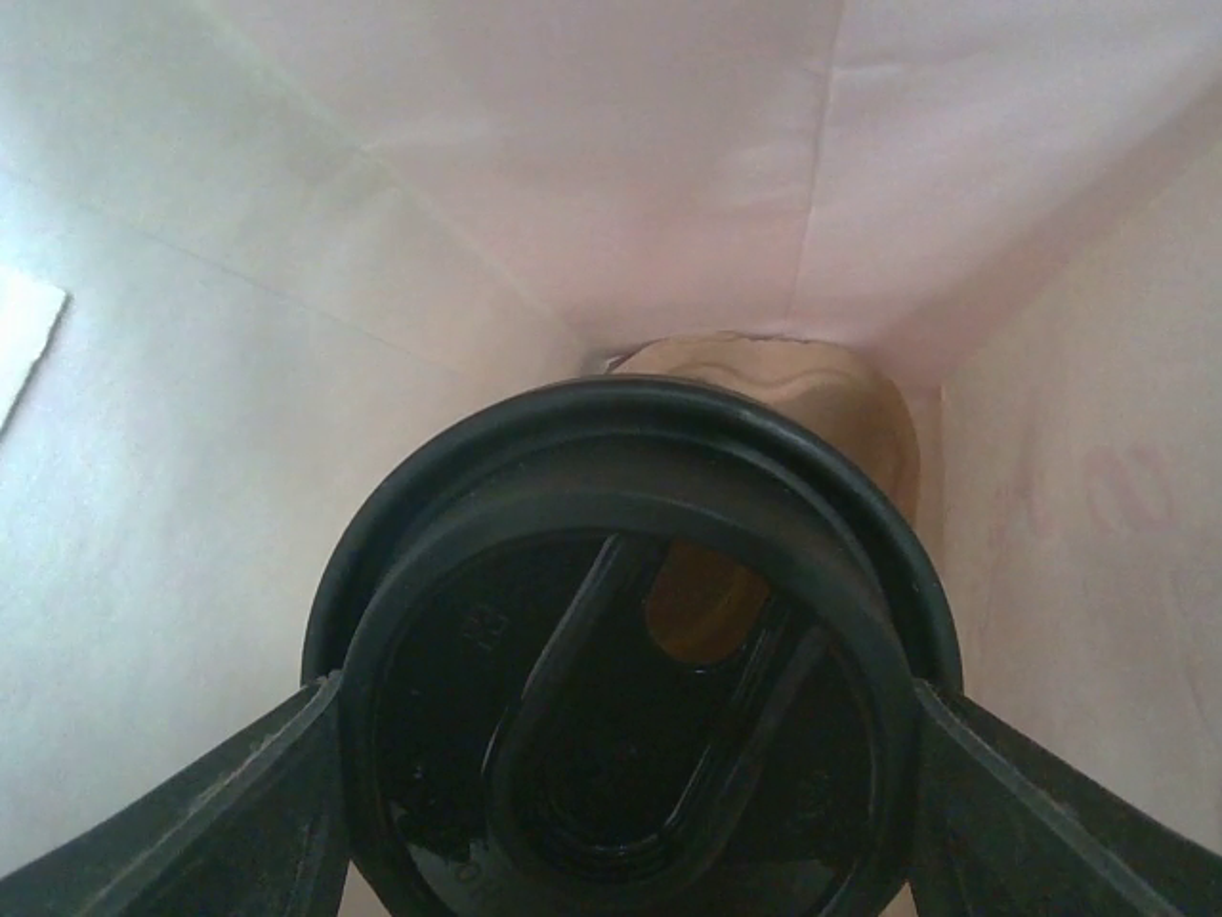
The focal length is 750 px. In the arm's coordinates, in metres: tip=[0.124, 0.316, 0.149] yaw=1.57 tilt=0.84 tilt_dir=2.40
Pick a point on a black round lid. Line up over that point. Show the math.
Black round lid: pixel (631, 625)
Going straight down, the gripper lands at: (625, 720)
Error right in the picture ≈ -0.005 m
Error up in the picture ≈ 0.013 m
Picture right, in the arm's axes = (cos(yaw), sin(yaw)) = (cos(1.57), sin(1.57)) = (0.001, 1.000)
Picture up, in the arm's axes = (-sin(yaw), cos(yaw)) = (-1.000, 0.001)
Move = error right × picture right + error up × picture up = -0.005 × (0.001, 1.000) + 0.013 × (-1.000, 0.001) = (-0.013, -0.005) m
Goal = tip + move = (0.124, 0.316) + (-0.013, -0.005) = (0.111, 0.311) m
Length of the move = √((-0.013)² + (-0.005)²) = 0.014 m
Lined up before moving (within 0.02 m)? 0.014 < 0.02, so yes
